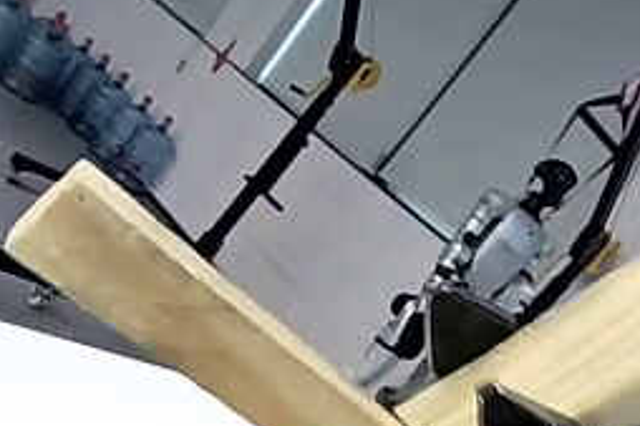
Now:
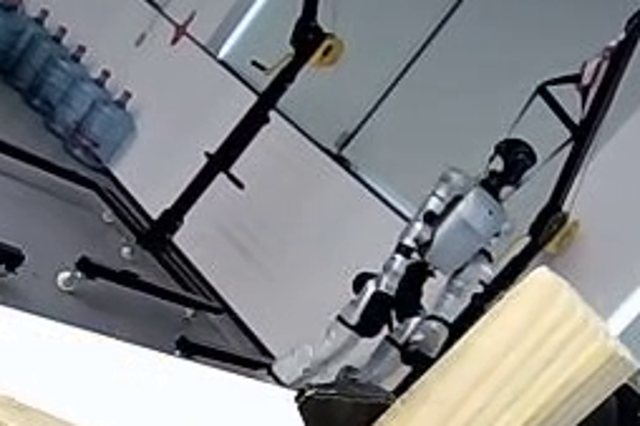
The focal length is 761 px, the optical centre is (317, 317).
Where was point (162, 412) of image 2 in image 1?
out of view
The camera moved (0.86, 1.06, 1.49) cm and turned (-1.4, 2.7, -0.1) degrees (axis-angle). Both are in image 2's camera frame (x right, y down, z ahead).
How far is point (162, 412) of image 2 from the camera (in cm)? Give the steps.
Same point in image 1: out of view, so can't triangulate
Estimated depth ≈ 59.0 cm
